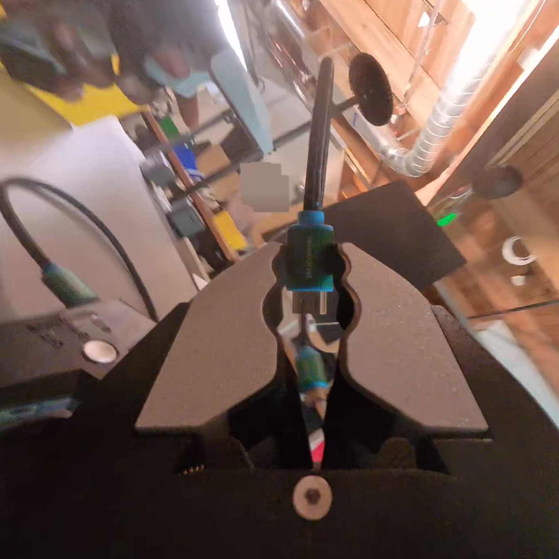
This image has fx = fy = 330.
<question>Compared with point 489,219, is point 87,127 farther from the camera?
(A) Yes (B) No</question>
<answer>(B)</answer>
<question>Please tell me the depth of point 413,164 as seen from the camera.
(A) 21.1 ft (B) 42.9 ft (C) 5.1 ft (D) 10.4 ft</question>
<answer>(D)</answer>
<question>the camera and point 457,495 less than 0.09 ft apart?
(A) No (B) Yes</question>
<answer>(A)</answer>
